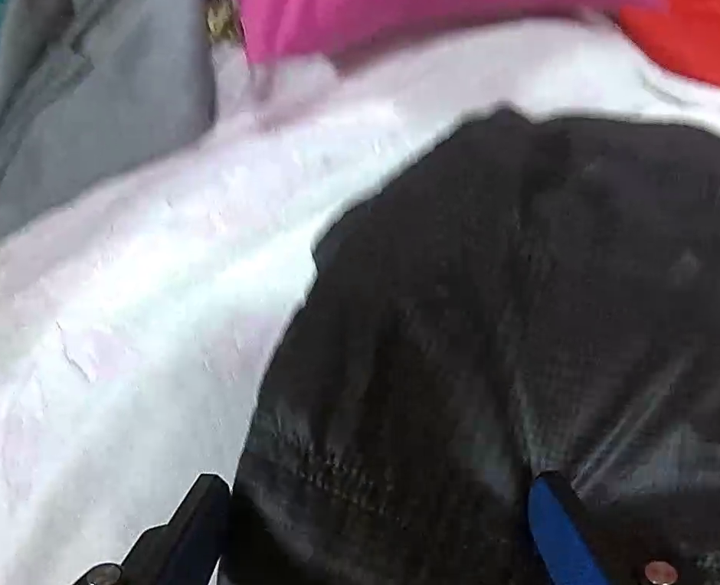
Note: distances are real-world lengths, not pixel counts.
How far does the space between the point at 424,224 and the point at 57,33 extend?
1.799 feet

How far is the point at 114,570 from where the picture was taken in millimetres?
65

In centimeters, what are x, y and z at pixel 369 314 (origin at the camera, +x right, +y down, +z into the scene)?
(0.3, 0.6, 13.9)

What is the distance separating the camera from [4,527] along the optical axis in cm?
14.9

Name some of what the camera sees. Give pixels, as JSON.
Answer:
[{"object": "black garment", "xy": [643, 323]}]

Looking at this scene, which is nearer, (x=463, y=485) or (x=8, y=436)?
(x=463, y=485)

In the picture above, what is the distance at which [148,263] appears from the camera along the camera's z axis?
259 mm

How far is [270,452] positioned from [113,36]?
497 mm

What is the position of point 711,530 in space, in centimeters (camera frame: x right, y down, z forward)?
(8.4, 5.3, 7.8)

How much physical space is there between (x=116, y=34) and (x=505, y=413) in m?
0.524

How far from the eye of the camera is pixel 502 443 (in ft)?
0.355

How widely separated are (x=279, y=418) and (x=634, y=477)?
9.3 centimetres

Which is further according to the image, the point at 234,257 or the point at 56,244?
the point at 56,244

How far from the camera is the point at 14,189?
0.350 metres

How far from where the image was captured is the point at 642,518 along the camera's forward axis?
8.6 centimetres

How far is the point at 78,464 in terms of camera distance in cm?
16.8

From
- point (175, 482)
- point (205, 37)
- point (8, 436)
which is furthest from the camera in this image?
point (205, 37)

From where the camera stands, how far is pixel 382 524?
9.9 centimetres
